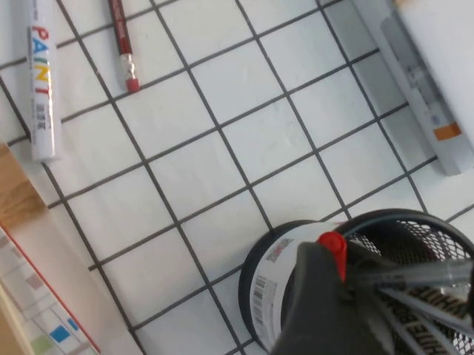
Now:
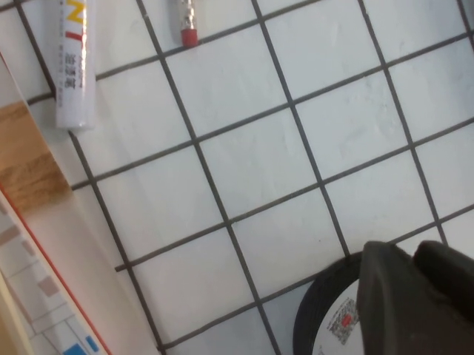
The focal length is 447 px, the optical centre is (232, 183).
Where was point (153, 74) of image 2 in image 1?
[107, 114]
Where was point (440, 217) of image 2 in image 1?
[345, 203]
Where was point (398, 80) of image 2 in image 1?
[298, 103]
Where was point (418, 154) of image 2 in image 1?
[321, 157]
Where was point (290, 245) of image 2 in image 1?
[229, 237]
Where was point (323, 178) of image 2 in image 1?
[250, 182]
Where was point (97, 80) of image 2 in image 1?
[62, 123]
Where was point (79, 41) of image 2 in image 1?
[46, 94]
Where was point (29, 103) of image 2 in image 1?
[9, 144]
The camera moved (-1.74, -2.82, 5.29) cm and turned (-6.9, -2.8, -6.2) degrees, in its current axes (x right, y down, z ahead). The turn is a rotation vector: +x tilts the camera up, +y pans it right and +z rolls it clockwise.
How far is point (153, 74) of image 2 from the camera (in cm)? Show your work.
Same point in image 1: (107, 114)
Lens distortion: small
Corrected for the turn = (107, 114) rotated by (6.9, 2.8, 6.2) degrees = (138, 47)
Parallax in y = 47 - 74 = -27 px
Pixels from centre = 47 - 183 = -136 px
Depth = (focal length × move down - pixels from centre × move ahead) / parallax = (447 × (-2.82) - (-136) × 5.29) / (-27) = (-1260.54 - (-719.44)) / (-27) = -541.1 / (-27) = 20.0 cm
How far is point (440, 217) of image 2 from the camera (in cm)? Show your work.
Same point in image 1: (345, 203)
Lens distortion: small
Corrected for the turn = (345, 203) rotated by (6.9, 2.8, 6.2) degrees = (369, 163)
Parallax in x = 369 - 440 = -71 px
Pixels from centre = 369 - 232 = 137 px
Depth = (focal length × move right - pixels from centre × move ahead) / parallax = (447 × (-1.74) - 137 × 5.29) / (-71) = (-777.78 - 724.73) / (-71) = -1502.51 / (-71) = 21.2 cm
